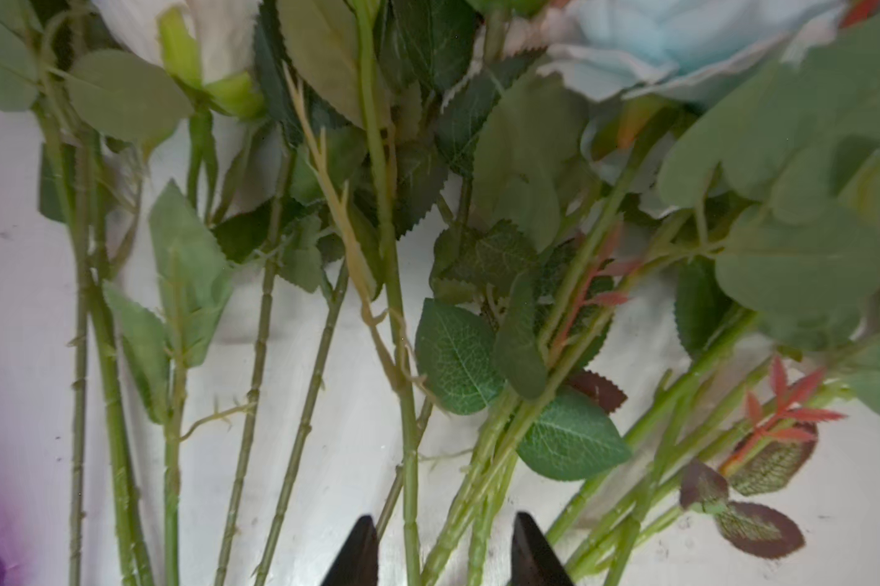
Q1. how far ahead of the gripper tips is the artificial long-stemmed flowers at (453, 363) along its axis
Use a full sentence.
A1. Along the tool axis, the artificial long-stemmed flowers at (453, 363) sits beyond the tool tip by 2.5 in.

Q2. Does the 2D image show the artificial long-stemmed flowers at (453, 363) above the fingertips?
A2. Yes.

